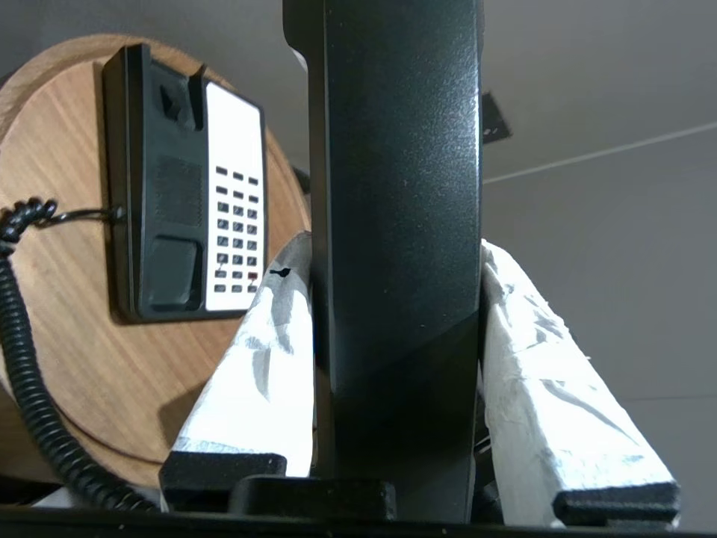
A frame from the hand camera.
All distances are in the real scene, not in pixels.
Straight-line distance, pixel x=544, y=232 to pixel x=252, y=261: 76.3 cm.
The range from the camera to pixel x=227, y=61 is 60.7 cm.
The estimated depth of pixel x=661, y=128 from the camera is 95.6 cm.
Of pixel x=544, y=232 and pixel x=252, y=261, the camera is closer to pixel x=252, y=261.
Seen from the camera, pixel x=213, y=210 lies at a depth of 41.6 cm.
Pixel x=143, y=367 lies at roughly 39.1 cm from the camera.
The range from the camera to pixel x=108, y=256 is 37.2 cm.
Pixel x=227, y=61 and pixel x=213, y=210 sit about 28.5 cm from each other.
